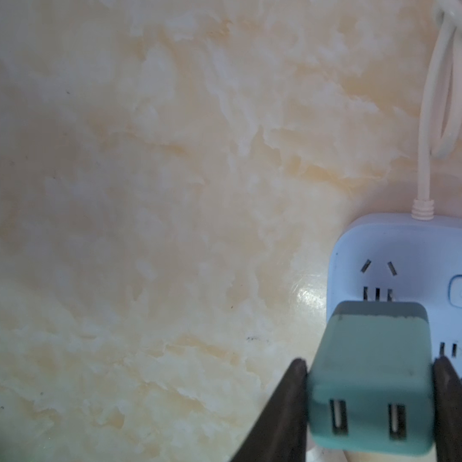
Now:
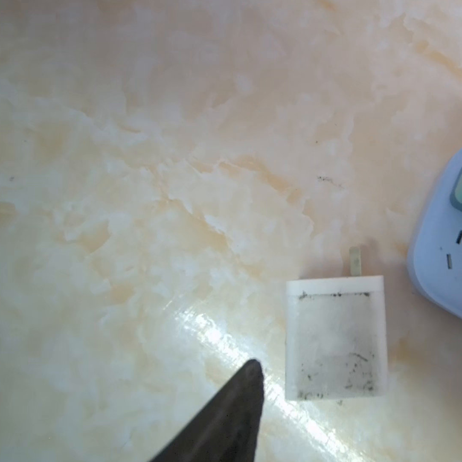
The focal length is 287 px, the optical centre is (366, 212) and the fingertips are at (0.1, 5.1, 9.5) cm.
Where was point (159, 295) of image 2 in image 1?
[177, 447]
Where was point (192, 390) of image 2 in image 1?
out of view
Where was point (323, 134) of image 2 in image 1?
[235, 298]
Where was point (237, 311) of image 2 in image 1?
[232, 448]
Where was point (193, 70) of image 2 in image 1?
[101, 270]
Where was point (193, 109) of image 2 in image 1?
[121, 306]
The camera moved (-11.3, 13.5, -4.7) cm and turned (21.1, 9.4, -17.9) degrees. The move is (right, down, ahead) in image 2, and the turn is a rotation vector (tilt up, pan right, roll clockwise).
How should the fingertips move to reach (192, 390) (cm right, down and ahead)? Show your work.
Same point in image 1: out of view, so can't triangulate
Estimated depth ≈ 17.0 cm
Right of the camera ≈ -10.3 cm
Down from the camera ≈ 9.9 cm
Offset = (right, down, depth) - fingertips = (-10.3, 9.9, 17.0) - (0.1, 5.1, 9.5) = (-10.4, 4.8, 7.5) cm
If I closed now, would that point be between the fingertips? no
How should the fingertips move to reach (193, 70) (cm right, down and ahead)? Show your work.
Same point in image 1: (101, 270)
Lens distortion: small
Corrected for the turn = (101, 270) rotated by (-21.1, -9.4, 17.9) degrees = (-68, 290)
Shift in x = -68 - 193 = -261 px
Pixels from centre = -68 - 366 = -434 px
Depth = (focal length · move right - pixels from centre · move ahead) / shift = (287 · (-11.3) - (-434) · (-4.7)) / (-261) = (-3243.1 - 2039.8) / (-261) = -5282.9 / (-261) = 20.2 cm
Right of the camera ≈ -12.2 cm
Down from the camera ≈ -9.4 cm
Offset = (right, down, depth) - fingertips = (-12.2, -9.4, 20.2) - (0.1, 5.1, 9.5) = (-12.3, -14.5, 10.7) cm
If I closed now, would that point be between the fingertips? no
